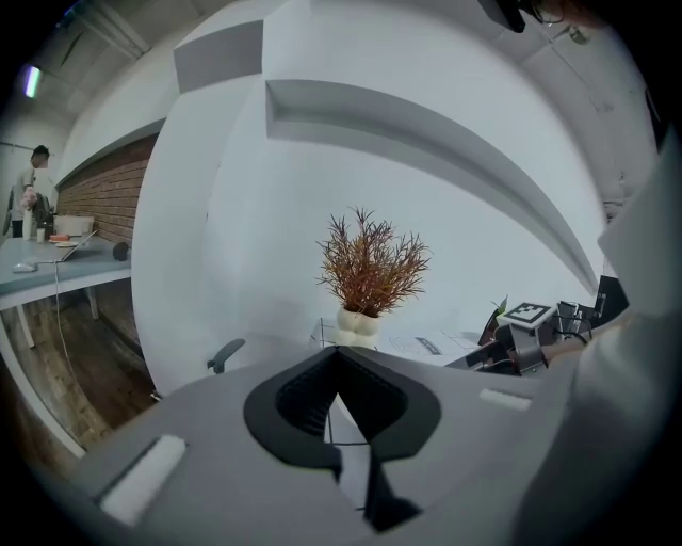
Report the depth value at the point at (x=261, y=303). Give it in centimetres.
Maybe 55.4 cm.
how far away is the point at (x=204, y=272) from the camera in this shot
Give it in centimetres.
It's about 36.1 cm away.
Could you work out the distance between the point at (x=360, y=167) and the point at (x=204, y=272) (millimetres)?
They're about 587 mm apart.
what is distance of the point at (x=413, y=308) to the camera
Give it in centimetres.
Around 57.7 cm.
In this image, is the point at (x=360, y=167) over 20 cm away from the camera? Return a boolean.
true
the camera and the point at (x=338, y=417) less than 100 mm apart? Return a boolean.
false
